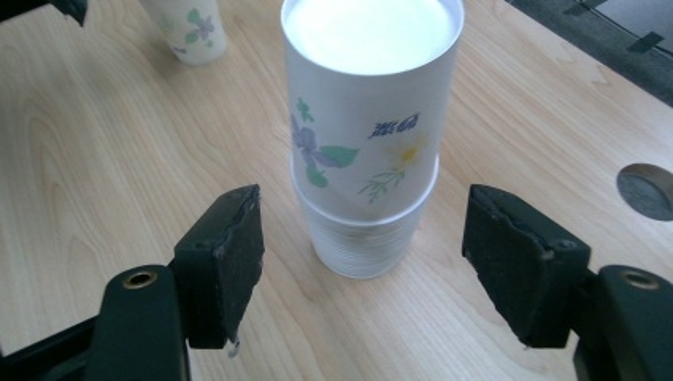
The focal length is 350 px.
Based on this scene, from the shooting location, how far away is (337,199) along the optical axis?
0.140 metres

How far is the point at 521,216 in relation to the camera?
0.261 ft

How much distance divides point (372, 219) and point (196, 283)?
96 mm

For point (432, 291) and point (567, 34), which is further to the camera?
point (567, 34)

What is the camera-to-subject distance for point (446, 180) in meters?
0.274

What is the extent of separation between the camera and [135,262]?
255mm

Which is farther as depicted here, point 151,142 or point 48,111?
point 48,111

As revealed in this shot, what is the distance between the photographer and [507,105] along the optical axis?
30.6 centimetres

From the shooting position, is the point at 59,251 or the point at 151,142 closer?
the point at 59,251

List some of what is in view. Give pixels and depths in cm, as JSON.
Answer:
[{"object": "lone cup", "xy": [188, 27], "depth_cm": 30.5}]

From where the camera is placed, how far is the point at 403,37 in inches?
3.87

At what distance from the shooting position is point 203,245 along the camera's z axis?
0.068 m

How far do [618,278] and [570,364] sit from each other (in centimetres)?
19.7

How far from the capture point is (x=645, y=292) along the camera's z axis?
0.060 metres

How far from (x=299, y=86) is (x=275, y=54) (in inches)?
10.59

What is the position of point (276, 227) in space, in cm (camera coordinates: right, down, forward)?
(-4.5, 2.9, 26.2)

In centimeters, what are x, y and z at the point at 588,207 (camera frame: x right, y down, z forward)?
(19.0, 1.3, 25.8)

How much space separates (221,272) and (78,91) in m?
0.375
